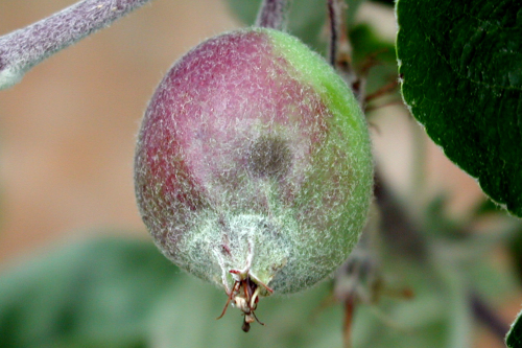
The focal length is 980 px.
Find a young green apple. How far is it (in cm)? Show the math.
Location: (254, 166)
Endpoints: (241, 30), (256, 319)
Span in pixels = √((256 − 241)² + (319 − 30)²) = 289 px
Real span ≈ 3.0 cm
Depth = focal length × real span / span in pixels = 980 × 3.0 / 289 = 10.2 cm
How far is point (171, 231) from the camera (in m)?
0.103
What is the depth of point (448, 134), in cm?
10.6
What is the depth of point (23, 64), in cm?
10.5
